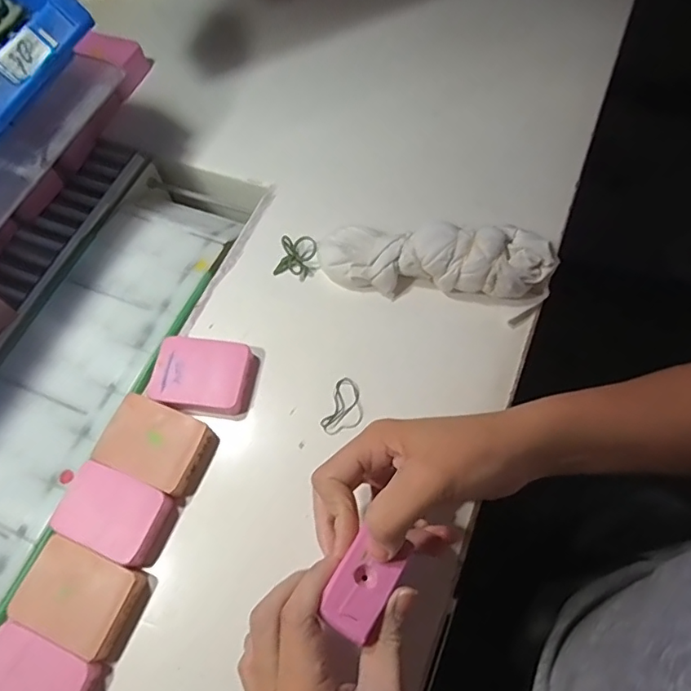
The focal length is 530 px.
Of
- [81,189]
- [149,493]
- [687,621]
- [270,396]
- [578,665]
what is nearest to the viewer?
[687,621]

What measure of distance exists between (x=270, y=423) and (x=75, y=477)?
0.455 feet

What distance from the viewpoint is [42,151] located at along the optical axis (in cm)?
38.3

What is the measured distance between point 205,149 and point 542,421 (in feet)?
1.384

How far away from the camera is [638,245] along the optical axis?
1027mm

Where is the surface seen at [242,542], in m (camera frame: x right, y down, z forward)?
(-0.070, 0.135, 0.357)

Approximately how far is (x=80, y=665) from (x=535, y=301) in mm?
399

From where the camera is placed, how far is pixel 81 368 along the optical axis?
41.2 cm

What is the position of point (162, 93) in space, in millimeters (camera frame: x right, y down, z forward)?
(-194, -267, 565)

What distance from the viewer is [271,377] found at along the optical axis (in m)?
0.405

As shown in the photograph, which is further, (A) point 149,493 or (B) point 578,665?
(A) point 149,493

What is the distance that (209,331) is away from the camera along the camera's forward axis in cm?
43.0

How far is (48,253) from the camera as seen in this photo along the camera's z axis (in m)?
0.474

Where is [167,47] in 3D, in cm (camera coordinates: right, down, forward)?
(-19.9, -33.2, 59.6)

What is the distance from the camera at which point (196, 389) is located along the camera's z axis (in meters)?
0.389

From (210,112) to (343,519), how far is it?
0.456 m

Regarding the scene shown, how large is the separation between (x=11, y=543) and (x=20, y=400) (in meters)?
0.107

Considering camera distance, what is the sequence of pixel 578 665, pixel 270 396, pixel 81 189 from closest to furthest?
pixel 578 665
pixel 270 396
pixel 81 189

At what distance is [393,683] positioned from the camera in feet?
0.827

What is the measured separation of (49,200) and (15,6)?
6.46 inches

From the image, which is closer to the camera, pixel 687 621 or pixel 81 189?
pixel 687 621

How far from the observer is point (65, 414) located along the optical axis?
395 millimetres

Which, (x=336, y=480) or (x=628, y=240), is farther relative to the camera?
(x=628, y=240)
